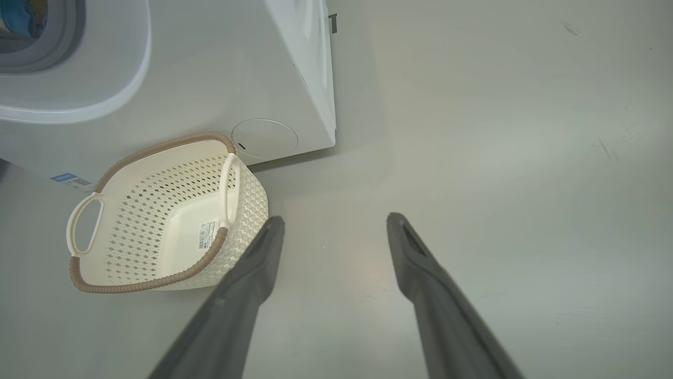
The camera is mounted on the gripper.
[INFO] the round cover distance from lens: 45.5cm
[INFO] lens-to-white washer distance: 34.0cm
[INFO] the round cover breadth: 10.9cm
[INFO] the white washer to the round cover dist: 13.1cm
